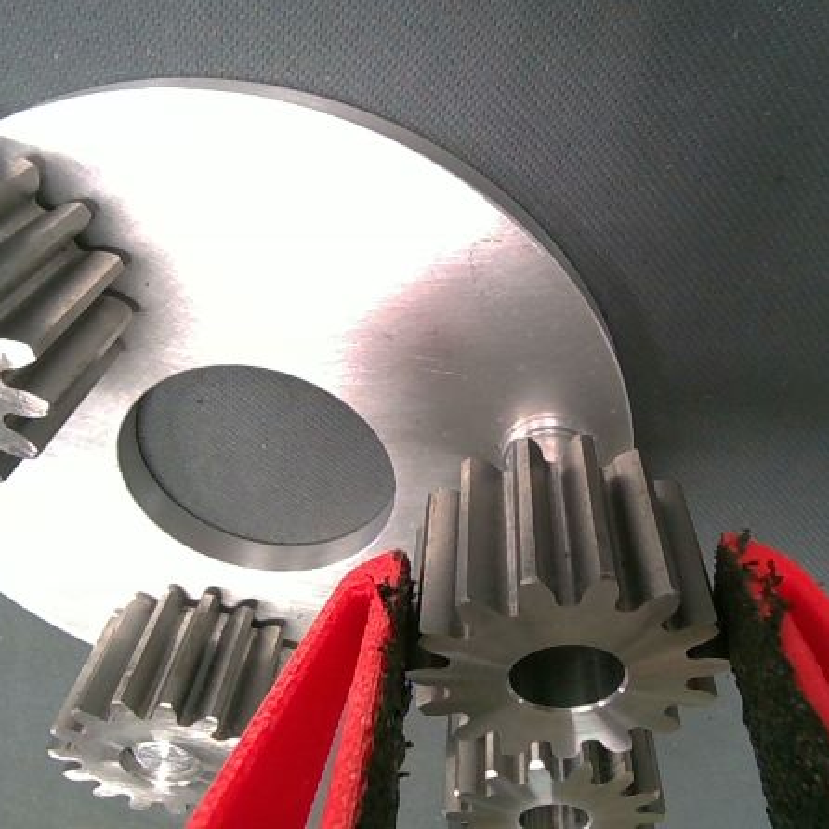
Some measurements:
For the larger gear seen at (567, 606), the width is 0.035 meters.
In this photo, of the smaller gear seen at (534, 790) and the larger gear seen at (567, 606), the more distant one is the smaller gear.
